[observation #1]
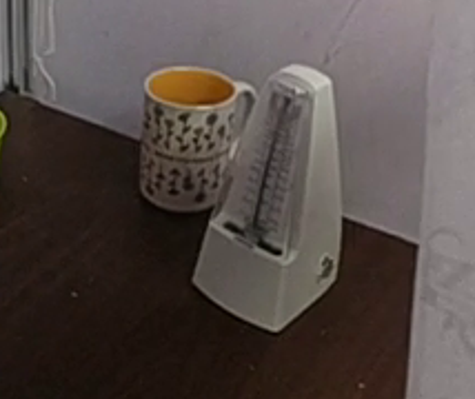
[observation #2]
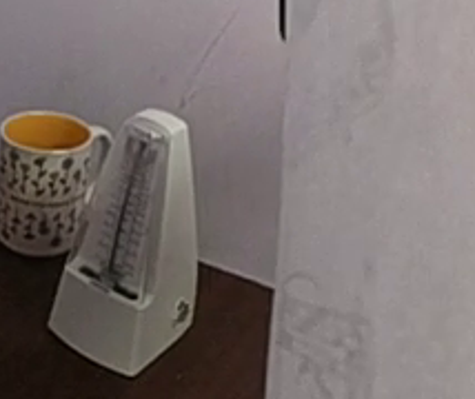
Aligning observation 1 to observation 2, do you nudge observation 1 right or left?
left
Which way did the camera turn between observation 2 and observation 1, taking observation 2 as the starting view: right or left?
left
